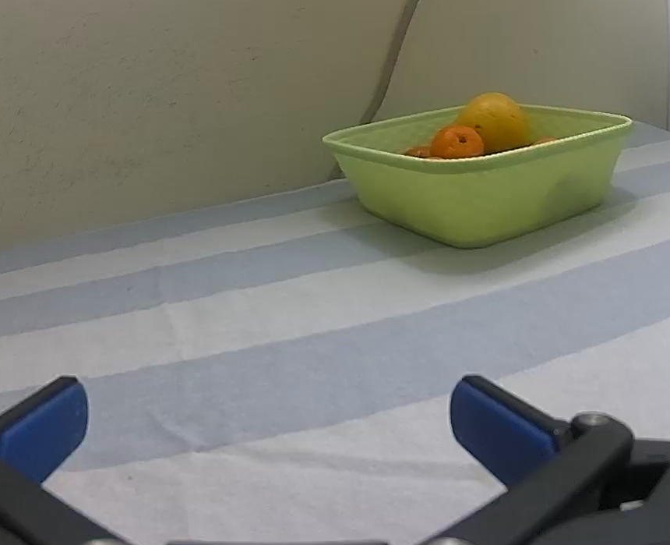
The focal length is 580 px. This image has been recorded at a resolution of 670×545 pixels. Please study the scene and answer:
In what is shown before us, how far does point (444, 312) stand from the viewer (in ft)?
0.86

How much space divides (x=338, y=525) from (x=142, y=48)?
0.38 m

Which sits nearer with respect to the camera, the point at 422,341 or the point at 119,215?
the point at 422,341

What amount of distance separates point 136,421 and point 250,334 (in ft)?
0.23

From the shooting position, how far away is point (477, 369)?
0.726ft

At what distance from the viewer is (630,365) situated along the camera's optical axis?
206mm

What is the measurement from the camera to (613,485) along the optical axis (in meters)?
0.08

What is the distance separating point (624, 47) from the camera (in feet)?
1.74

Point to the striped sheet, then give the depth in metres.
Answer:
[262,303], 0.291 metres

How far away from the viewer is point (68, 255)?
1.319 ft

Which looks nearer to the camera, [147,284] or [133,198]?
[147,284]

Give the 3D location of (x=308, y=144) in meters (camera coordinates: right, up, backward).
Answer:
(-0.022, 0.107, -0.481)

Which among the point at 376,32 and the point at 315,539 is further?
the point at 376,32

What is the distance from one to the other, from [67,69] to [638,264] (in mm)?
413

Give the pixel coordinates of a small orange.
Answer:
(458, 141)

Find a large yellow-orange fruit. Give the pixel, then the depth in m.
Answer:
(494, 118), 0.388 m

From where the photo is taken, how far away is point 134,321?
287 mm

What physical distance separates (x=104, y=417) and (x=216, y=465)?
2.34 inches

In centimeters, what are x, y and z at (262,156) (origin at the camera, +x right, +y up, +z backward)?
(-5.9, 9.6, -47.3)

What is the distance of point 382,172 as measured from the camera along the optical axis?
12.99 inches
